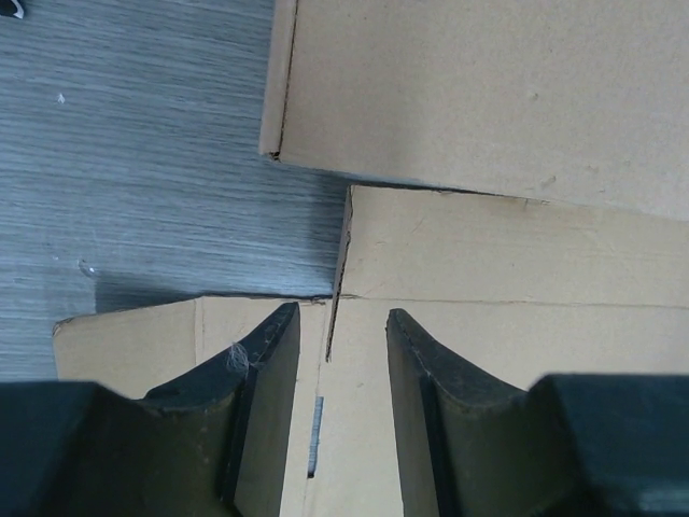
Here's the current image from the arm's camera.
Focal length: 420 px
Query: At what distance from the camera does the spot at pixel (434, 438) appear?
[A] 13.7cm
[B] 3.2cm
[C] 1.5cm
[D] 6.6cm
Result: [D]
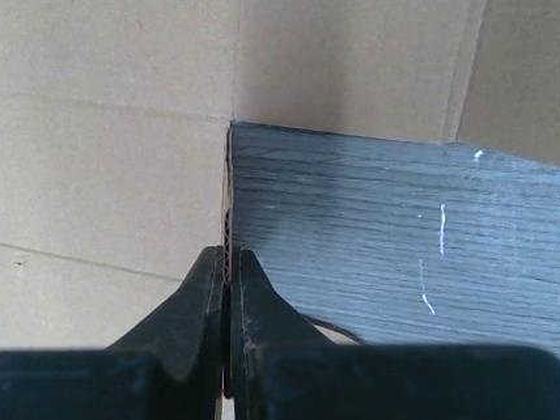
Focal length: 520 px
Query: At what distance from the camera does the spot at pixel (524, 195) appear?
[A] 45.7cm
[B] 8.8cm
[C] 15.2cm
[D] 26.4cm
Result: [C]
